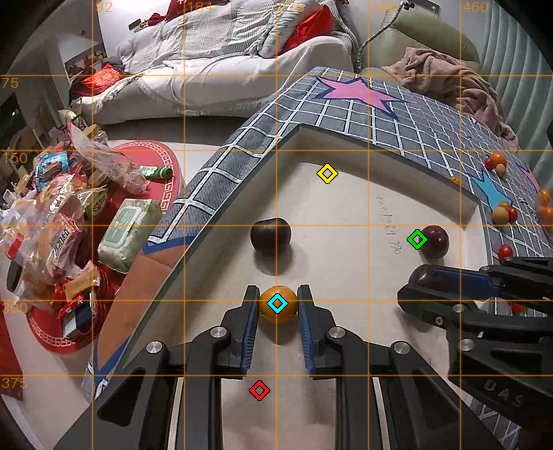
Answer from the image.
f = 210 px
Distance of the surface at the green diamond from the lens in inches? 6 inches
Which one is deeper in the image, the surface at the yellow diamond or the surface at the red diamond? the surface at the yellow diamond
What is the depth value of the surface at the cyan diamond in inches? 4 inches
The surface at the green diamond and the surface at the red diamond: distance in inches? 7 inches
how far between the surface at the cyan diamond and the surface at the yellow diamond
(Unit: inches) 5 inches
